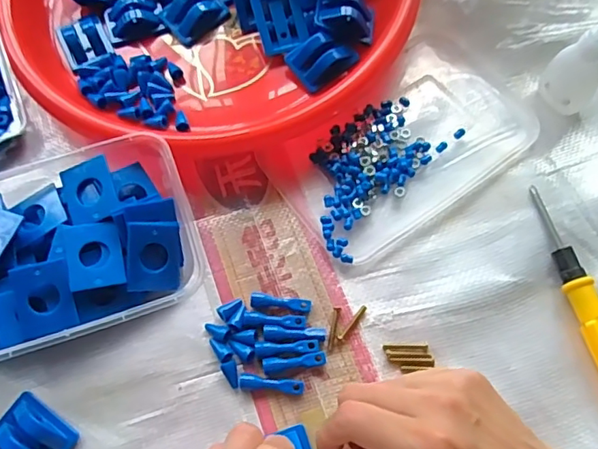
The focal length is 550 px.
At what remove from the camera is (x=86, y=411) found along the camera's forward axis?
1.036 ft

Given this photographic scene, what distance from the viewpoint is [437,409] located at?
253 mm

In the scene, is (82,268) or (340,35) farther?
(340,35)

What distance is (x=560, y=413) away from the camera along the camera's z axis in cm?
31.2

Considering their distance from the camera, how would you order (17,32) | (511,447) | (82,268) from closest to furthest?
(511,447) < (82,268) < (17,32)

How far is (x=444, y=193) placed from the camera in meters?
0.366

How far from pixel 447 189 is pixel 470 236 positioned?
0.036 meters

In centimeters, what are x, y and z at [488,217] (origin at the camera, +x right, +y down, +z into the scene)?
(12.1, -0.4, 35.7)

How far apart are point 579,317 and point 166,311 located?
24.9 centimetres

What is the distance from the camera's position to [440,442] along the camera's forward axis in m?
0.239

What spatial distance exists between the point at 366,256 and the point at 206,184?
0.392 ft

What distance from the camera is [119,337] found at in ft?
1.091

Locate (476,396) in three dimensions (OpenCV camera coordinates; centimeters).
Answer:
(8.8, 8.6, 27.2)

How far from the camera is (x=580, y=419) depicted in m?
0.311

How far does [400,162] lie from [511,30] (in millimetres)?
121

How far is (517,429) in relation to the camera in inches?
10.72

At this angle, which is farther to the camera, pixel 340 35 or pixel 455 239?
pixel 340 35

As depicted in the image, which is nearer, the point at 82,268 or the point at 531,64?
the point at 82,268

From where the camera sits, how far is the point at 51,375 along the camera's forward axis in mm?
325

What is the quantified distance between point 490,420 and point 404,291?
0.319 ft

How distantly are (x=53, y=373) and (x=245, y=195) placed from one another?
0.541ft

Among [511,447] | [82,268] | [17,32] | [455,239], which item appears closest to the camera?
[511,447]

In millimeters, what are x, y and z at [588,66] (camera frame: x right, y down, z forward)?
(179, -97, 352)
